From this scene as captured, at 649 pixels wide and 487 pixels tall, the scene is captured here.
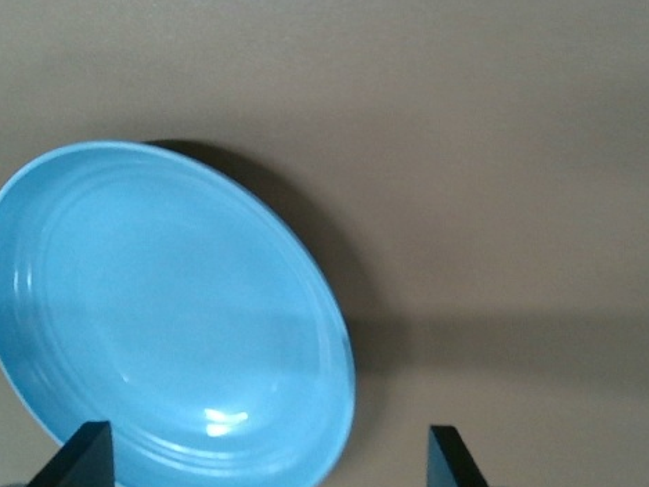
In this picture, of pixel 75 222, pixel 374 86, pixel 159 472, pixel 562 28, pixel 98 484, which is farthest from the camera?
pixel 159 472

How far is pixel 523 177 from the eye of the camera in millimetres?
201

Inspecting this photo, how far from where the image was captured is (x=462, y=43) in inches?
7.46

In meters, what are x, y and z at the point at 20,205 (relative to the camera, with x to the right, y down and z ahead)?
(-0.145, -0.018, 0.250)

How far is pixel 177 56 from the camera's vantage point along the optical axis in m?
0.22

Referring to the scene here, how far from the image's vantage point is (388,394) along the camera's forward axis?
25.4 centimetres

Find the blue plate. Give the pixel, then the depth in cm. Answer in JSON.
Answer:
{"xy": [162, 324], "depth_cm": 27.0}

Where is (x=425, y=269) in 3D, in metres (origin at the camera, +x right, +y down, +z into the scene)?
(0.042, 0.011, 0.225)

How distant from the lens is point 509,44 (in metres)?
0.19

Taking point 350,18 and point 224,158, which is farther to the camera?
point 224,158

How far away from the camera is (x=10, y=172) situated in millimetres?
268

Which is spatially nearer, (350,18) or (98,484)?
(98,484)

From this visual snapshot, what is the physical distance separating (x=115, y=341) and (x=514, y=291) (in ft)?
0.66

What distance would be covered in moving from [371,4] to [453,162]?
65 mm

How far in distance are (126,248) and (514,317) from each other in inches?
7.09

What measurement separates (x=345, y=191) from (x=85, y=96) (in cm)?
12.7

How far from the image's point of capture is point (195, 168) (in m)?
0.20

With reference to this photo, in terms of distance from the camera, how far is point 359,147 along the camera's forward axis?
213 mm
